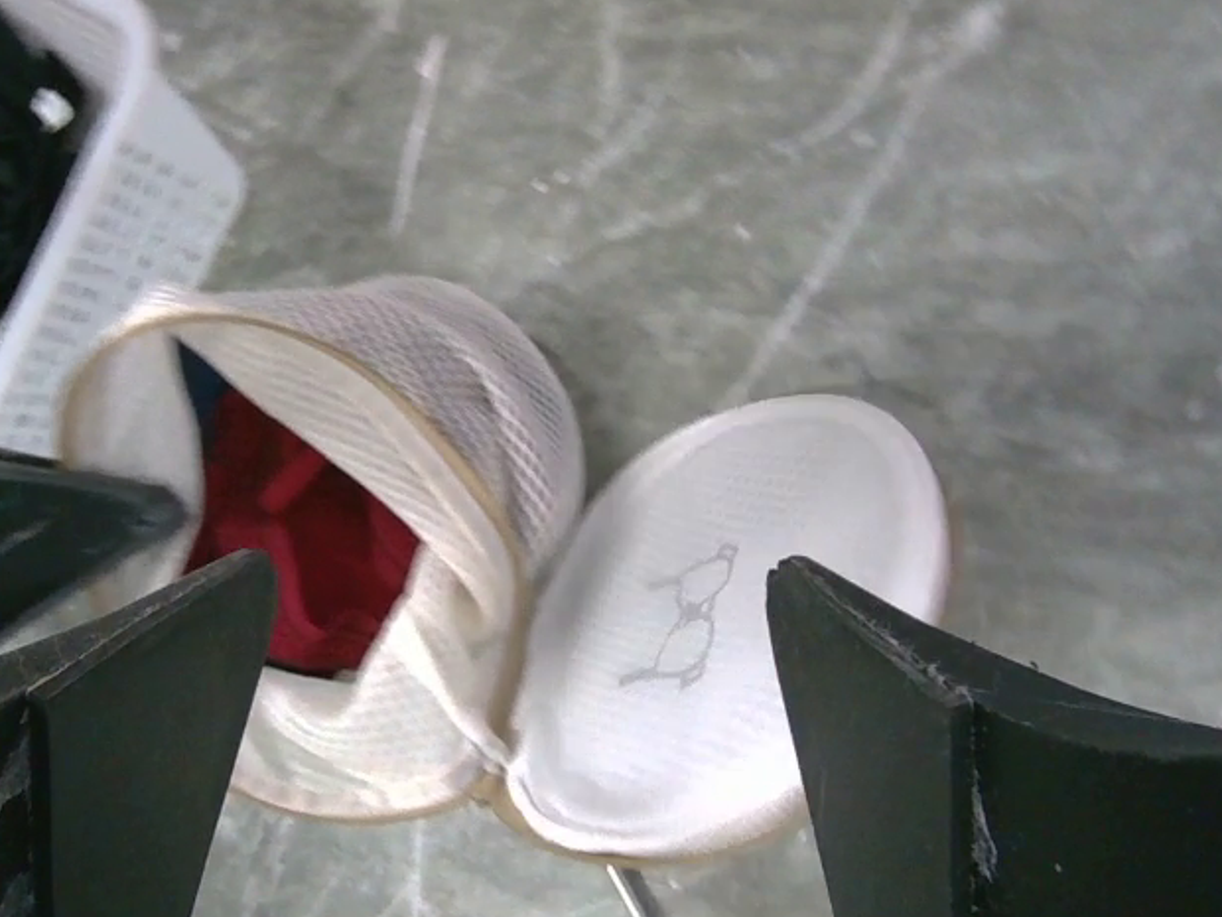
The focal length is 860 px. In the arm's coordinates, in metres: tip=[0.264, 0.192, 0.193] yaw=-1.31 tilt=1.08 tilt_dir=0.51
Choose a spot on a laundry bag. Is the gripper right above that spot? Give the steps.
Laundry bag: at (558, 695)
Spot straight below the gripper: (708, 586)
Gap right in the picture ≈ -0.050 m
Gap up in the picture ≈ -0.034 m
Picture right, in the arm's axes = (cos(yaw), sin(yaw)) = (cos(-1.31), sin(-1.31)) = (0.258, -0.966)
Picture up, in the arm's axes = (-sin(yaw), cos(yaw)) = (0.966, 0.258)
Move = gap right × picture right + gap up × picture up = -0.050 × (0.258, -0.966) + (-0.034) × (0.966, 0.258) = (-0.046, 0.040) m
Goal = tip + move = (0.264, 0.192) + (-0.046, 0.040) = (0.218, 0.232) m
Length of the move = √((-0.046)² + 0.040²) = 0.061 m
Lined up (within 0.02 m)? 0.061 ≥ 0.02, so no
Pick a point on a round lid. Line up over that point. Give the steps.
Round lid: at (651, 766)
Spot straight below the gripper: (708, 586)
Gap right in the picture ≈ -0.011 m
Gap up in the picture ≈ -0.050 m
Picture right, in the arm's axes = (cos(yaw), sin(yaw)) = (cos(-1.31), sin(-1.31)) = (0.258, -0.966)
Picture up, in the arm's axes = (-sin(yaw), cos(yaw)) = (0.966, 0.258)
Move = gap right × picture right + gap up × picture up = -0.011 × (0.258, -0.966) + (-0.050) × (0.966, 0.258) = (-0.051, -0.002) m
Goal = tip + move = (0.264, 0.192) + (-0.051, -0.002) = (0.213, 0.190) m
Length of the move = √((-0.051)² + (-0.002)²) = 0.051 m
Lined up before moving (within 0.02 m)? 0.051 ≥ 0.02, so no
